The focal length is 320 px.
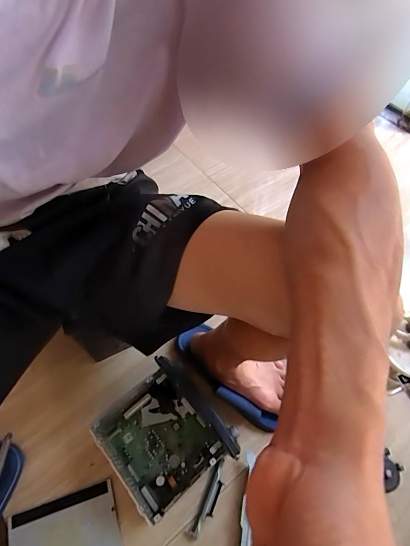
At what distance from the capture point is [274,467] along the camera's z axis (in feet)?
0.55

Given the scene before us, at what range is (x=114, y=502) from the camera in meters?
0.58

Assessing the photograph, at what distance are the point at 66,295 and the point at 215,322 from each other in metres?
0.36

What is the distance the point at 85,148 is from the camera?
12.74 inches

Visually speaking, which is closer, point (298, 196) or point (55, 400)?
point (298, 196)

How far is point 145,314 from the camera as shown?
0.46 metres

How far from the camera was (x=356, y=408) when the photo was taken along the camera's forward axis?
0.16 m

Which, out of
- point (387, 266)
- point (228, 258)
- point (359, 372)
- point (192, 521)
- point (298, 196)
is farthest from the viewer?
point (192, 521)

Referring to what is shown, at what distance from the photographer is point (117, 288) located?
44.1 cm

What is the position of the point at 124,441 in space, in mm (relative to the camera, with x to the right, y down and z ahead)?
(-152, 321, 617)

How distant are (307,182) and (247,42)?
0.23m

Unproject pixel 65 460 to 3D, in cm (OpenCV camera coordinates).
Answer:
(-26.4, 35.4, 61.2)

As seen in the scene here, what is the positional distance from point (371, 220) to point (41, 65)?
24.0 centimetres

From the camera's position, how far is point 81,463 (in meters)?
0.61

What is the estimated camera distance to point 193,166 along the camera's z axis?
0.99 m

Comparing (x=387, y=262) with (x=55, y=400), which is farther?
(x=55, y=400)

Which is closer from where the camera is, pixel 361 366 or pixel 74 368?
pixel 361 366

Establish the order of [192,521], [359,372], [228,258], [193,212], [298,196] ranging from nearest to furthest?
[359,372] < [298,196] < [228,258] < [193,212] < [192,521]

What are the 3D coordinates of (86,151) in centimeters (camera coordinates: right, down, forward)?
(-12.1, -12.3, 32.9)

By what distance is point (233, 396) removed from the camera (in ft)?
2.02

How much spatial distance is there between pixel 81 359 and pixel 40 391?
95mm

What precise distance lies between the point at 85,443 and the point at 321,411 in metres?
0.60

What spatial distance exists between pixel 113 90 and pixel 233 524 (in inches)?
25.84
